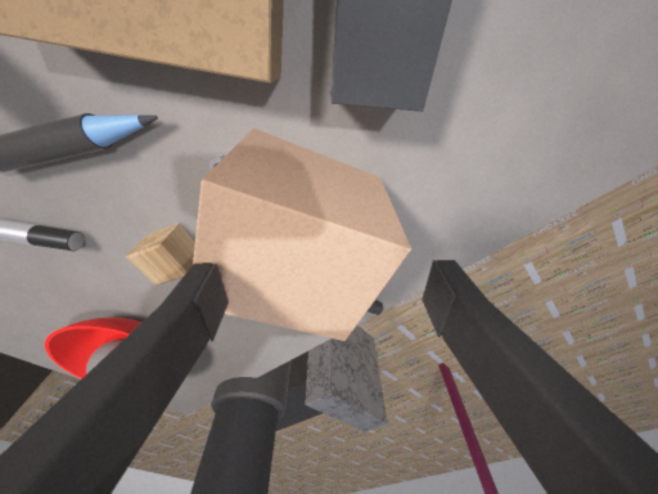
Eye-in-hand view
Give me the depth of the marker seen at <64, 139>. Answer: Approximately 13.0 cm.
Could you check which is nearer to the camera, the battery seen at <40, 236> or the box seen at <297, 236>? Answer: The box.
Please tell me the depth of the block seen at <163, 254> as seen from the camera. Answer: Approximately 16.1 cm.
